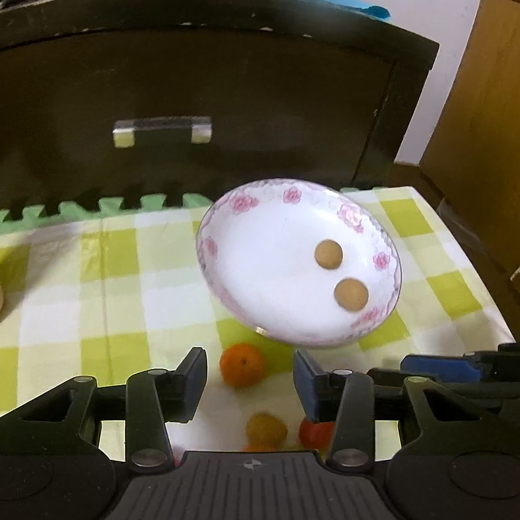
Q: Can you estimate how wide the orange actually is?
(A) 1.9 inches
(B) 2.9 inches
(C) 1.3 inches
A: (C) 1.3 inches
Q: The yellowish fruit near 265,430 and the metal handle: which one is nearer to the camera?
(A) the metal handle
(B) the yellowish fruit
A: (B) the yellowish fruit
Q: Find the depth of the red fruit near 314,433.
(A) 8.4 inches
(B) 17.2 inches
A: (A) 8.4 inches
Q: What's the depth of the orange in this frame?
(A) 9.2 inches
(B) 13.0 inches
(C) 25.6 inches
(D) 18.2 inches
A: (A) 9.2 inches
